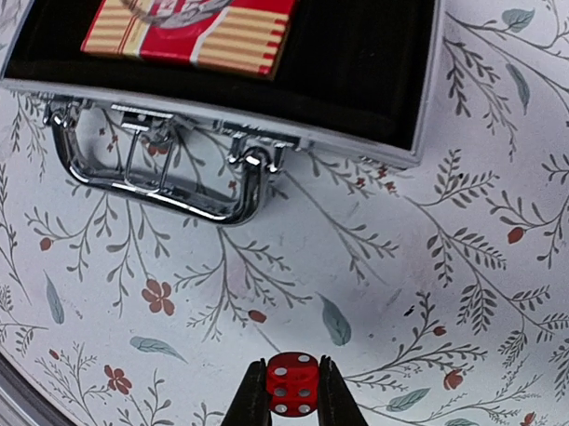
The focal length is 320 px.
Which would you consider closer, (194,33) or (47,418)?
(194,33)

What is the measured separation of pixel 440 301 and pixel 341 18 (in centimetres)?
13.7

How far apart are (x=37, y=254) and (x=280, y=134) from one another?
0.156 metres

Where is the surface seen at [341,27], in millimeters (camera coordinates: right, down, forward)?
(25, -82, 123)

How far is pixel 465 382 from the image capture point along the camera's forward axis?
13.2 centimetres

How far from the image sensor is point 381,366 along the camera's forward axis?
134 mm

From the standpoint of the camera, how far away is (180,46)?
106 mm

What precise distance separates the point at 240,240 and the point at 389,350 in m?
0.086

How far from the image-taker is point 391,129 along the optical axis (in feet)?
0.314

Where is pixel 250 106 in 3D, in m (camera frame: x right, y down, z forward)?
(-0.011, -0.035, 0.100)

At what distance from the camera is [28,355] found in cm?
14.9

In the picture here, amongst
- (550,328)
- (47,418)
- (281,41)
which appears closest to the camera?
(281,41)

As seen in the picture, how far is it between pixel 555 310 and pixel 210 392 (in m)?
0.193

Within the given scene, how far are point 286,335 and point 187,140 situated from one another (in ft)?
0.323

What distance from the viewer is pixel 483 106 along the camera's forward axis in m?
0.126

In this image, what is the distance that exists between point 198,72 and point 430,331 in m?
0.152

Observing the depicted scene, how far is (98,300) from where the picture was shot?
0.143 metres

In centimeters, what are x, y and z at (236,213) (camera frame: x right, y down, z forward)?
(-1.9, 0.0, 12.2)

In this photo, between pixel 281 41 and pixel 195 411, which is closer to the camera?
pixel 281 41

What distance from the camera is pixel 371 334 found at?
134 mm

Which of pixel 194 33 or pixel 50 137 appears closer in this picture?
pixel 194 33

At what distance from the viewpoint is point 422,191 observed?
0.130m

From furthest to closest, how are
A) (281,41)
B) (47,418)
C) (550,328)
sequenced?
(47,418), (550,328), (281,41)
